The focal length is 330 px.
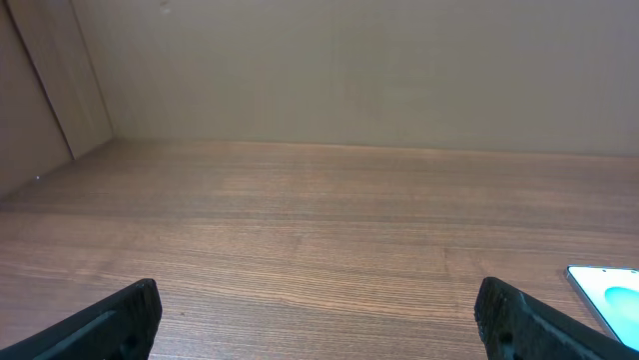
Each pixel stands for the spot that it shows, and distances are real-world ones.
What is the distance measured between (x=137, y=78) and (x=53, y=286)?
0.454 meters

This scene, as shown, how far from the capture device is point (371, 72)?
1.874 ft

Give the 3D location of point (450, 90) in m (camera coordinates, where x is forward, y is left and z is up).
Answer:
(0.565, -0.229, 0.159)

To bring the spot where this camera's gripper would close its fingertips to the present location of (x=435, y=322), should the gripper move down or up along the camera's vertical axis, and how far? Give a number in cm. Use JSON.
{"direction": "down", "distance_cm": 9.2}

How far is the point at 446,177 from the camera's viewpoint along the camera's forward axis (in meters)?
0.513

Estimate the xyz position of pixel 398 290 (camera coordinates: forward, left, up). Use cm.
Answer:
(31.9, -7.8, -10.8)

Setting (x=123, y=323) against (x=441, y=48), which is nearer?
(x=123, y=323)

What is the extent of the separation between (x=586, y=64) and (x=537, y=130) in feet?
0.394

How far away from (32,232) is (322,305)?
15.85 inches

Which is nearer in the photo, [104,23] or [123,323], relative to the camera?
[123,323]

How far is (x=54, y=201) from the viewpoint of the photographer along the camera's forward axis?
490mm

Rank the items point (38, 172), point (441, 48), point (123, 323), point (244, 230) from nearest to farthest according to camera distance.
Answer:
point (123, 323), point (244, 230), point (441, 48), point (38, 172)

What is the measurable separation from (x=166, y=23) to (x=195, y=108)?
0.160m

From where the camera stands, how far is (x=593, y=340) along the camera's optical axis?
5.9 cm

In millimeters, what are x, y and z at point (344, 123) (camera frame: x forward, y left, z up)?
(627, -48, 112)

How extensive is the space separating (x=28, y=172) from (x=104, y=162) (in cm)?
11.2

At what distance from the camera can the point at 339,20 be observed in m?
0.537

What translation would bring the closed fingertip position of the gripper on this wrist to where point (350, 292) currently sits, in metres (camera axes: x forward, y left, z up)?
(0.223, -0.031, -0.076)

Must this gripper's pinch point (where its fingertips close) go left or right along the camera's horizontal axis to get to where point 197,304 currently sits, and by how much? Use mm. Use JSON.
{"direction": "left", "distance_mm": 118}

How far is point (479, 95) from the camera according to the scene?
0.561 metres

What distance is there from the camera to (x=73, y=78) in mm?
619

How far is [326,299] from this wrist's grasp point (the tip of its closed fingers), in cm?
23.1

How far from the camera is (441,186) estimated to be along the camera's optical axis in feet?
1.603

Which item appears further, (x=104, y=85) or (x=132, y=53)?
(x=104, y=85)

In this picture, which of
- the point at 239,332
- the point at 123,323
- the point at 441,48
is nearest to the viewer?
the point at 123,323

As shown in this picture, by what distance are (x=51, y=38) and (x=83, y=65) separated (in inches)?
2.69

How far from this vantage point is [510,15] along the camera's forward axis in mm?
495
